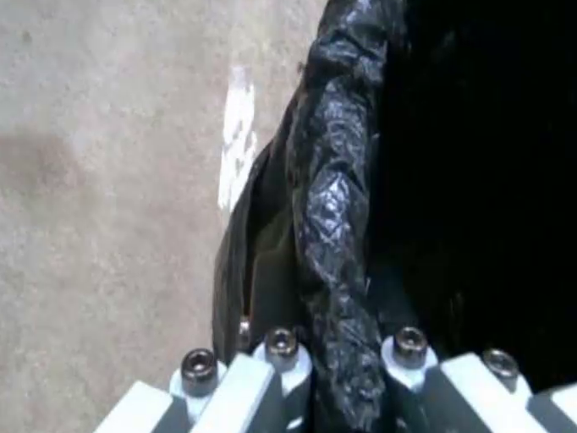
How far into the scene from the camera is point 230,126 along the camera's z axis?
15.99 inches

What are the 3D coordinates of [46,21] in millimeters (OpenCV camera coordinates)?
(-239, -145, 411)

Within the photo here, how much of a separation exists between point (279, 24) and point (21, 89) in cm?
26.0

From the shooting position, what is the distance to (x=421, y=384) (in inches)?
3.59

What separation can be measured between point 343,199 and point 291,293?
23 millimetres

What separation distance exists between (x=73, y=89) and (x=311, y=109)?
34.4cm

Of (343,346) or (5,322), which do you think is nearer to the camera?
(343,346)

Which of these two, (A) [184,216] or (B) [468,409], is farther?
(A) [184,216]

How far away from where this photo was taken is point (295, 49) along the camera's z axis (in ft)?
1.486

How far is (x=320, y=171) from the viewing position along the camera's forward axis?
115mm

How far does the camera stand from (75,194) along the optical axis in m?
0.356

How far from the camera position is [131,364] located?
1.040 ft

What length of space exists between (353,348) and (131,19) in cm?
41.6

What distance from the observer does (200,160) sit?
38.9cm

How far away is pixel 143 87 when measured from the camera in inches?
15.93

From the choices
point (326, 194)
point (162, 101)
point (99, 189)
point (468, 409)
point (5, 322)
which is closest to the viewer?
point (468, 409)

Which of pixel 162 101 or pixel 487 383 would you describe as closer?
pixel 487 383

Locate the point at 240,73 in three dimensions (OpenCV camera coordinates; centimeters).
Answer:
(-4.8, -10.9, 42.9)

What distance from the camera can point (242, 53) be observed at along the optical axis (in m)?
0.439

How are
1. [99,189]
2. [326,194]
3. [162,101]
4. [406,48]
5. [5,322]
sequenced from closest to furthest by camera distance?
[326,194] < [406,48] < [5,322] < [99,189] < [162,101]

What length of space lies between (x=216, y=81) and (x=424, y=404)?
37.1 centimetres

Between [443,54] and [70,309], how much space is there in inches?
11.83

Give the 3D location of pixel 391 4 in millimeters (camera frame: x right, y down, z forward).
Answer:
(34, -52, 140)
